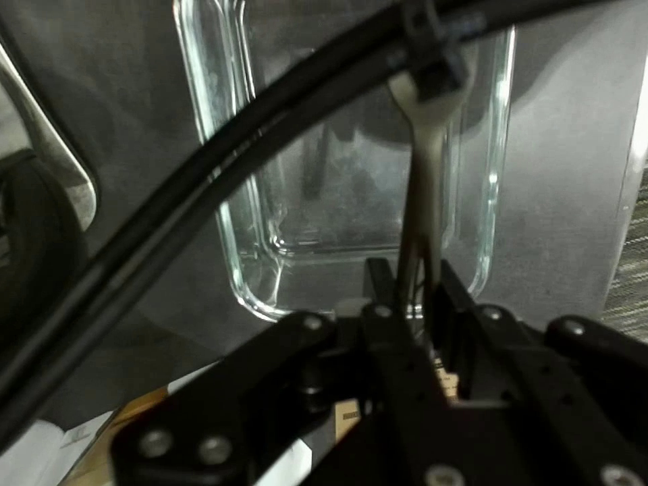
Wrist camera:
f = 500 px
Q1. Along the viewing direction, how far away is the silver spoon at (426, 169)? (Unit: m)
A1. around 0.151 m

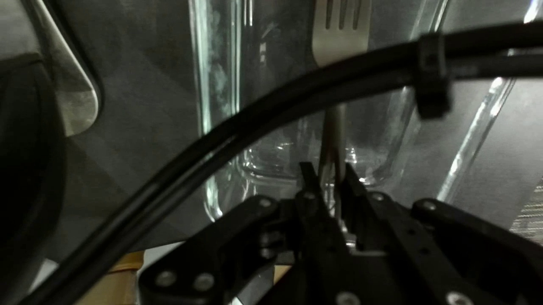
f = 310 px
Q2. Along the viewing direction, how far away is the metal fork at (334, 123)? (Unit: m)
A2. around 0.154 m

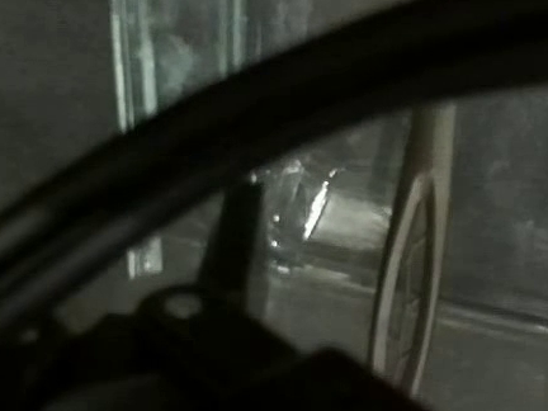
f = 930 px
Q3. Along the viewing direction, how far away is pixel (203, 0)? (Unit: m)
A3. around 0.209 m

